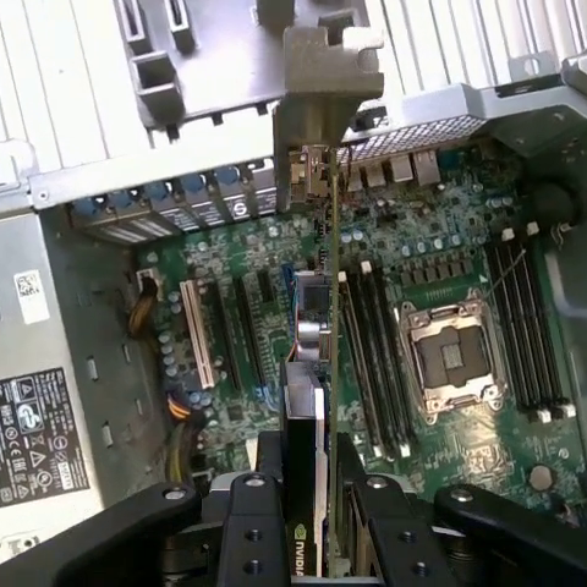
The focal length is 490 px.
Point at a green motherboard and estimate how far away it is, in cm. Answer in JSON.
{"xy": [426, 232], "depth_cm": 38.8}
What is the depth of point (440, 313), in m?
0.387
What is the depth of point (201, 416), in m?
0.334
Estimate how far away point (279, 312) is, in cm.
38.9
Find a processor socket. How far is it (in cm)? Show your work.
Location: (448, 341)
Endpoints: (442, 307), (462, 406)
Span in pixels = √((462 − 442)² + (406 − 307)²) = 101 px
Physical span ≈ 8.2 cm
Distance from the camera = focal length × physical span / span in pixels = 490 × 8.2 / 101 = 39.8 cm
